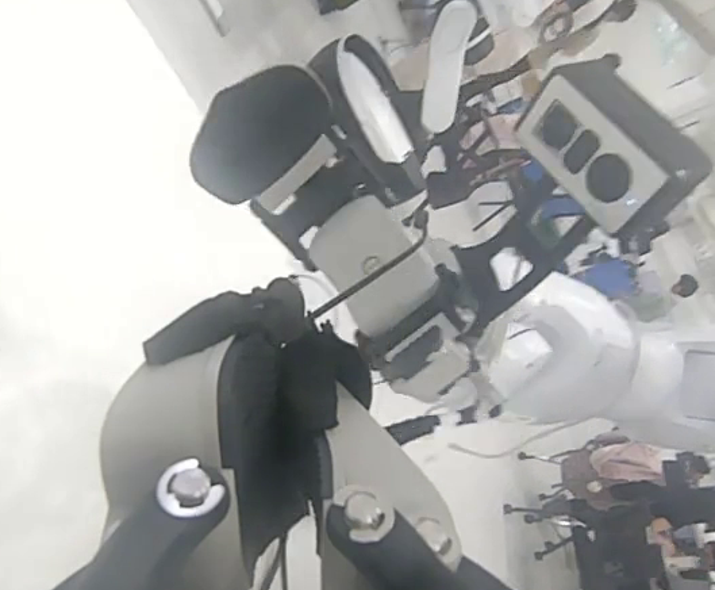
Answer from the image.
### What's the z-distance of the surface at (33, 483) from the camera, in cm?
32.4 centimeters

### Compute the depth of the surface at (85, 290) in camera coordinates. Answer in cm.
41.3 centimeters

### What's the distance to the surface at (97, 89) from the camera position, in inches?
19.7 inches

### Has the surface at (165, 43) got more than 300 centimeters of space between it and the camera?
no

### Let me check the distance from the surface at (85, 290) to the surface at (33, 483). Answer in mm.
144 millimeters

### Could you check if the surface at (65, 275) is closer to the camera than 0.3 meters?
no

